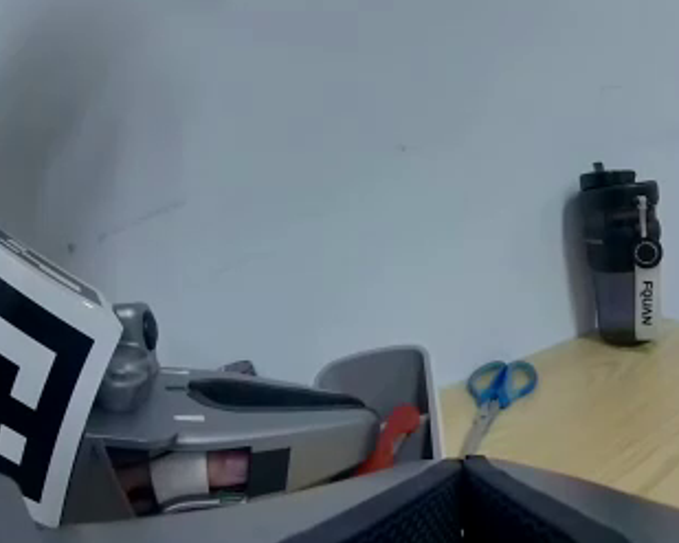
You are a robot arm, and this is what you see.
Operator: Which one is more distant from the lens: point (170, 150) or the box at (387, 388)? If it isn't there, say "missing".
Robot: Point (170, 150).
Operator: Estimate depth: point (436, 25).
Robot: Around 0.284 m.
Operator: Give the pixel coordinates of the black bottle. If it isn't there, say "missing".
Robot: (618, 253)
